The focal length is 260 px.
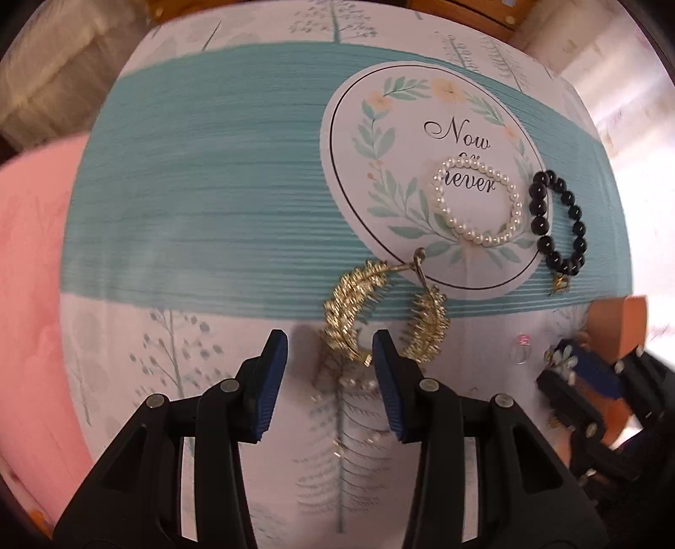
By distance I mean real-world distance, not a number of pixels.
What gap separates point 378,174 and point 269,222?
7.4 centimetres

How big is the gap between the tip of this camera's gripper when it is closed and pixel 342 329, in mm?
11

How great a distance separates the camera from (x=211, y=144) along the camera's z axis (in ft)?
0.497

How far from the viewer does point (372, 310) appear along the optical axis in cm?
14.5

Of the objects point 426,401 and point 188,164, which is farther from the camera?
point 188,164

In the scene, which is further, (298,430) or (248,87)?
(248,87)

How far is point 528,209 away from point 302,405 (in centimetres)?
21.9

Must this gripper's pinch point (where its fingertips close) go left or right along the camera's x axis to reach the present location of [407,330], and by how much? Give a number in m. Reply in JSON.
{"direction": "right", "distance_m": 0.045}

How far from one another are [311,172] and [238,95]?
0.306 ft

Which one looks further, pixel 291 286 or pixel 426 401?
pixel 291 286

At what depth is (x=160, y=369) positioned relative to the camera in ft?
0.433

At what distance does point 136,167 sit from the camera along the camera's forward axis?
147 mm

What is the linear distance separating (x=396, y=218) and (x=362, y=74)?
126 mm

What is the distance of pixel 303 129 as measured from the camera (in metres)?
0.156

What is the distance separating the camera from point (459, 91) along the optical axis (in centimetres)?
17.2

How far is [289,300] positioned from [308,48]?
21.2cm

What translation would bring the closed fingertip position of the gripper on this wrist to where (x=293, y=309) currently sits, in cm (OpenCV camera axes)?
(-2.1, -1.0, 1.2)

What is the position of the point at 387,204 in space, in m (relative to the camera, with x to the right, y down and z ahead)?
(0.034, -0.037, 0.153)

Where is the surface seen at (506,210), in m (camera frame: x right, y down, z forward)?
(0.132, -0.041, 0.159)

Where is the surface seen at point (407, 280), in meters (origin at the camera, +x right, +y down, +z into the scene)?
(0.045, 0.009, 0.148)

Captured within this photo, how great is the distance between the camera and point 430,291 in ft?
0.483

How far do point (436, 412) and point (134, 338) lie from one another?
0.585ft

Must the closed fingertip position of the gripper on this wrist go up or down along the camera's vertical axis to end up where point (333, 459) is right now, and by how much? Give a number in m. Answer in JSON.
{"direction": "down", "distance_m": 0.089}

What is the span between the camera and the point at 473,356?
145mm

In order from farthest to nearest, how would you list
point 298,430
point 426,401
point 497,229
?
1. point 497,229
2. point 298,430
3. point 426,401

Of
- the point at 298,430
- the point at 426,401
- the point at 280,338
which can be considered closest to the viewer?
the point at 426,401

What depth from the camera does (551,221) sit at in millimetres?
162
